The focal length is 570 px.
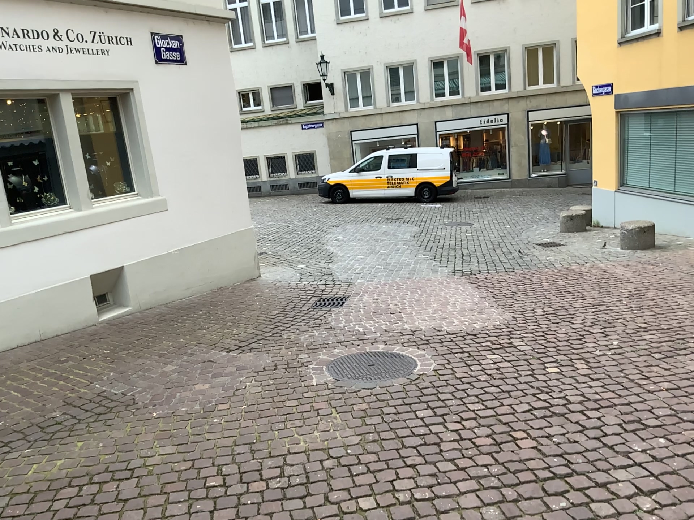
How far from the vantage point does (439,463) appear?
292 centimetres

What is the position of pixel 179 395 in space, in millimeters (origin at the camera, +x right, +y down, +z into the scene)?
(-1177, 983, 4176)

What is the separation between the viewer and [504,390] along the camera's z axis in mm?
3805

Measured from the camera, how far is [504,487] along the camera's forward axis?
8.69 ft

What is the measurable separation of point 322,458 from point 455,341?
2.19 m

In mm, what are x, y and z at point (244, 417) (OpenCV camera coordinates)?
(-625, 1011, 3703)

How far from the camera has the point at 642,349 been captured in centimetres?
436

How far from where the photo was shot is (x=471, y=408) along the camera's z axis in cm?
355

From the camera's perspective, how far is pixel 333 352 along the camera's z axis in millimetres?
4891

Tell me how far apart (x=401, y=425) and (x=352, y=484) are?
695 millimetres

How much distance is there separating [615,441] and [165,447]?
8.16ft

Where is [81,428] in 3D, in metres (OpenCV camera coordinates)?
(-1.69, 1.09, 3.74)

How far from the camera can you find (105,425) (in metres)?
3.75

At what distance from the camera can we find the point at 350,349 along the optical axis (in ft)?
16.2

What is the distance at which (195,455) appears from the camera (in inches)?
127

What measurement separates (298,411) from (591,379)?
197 cm
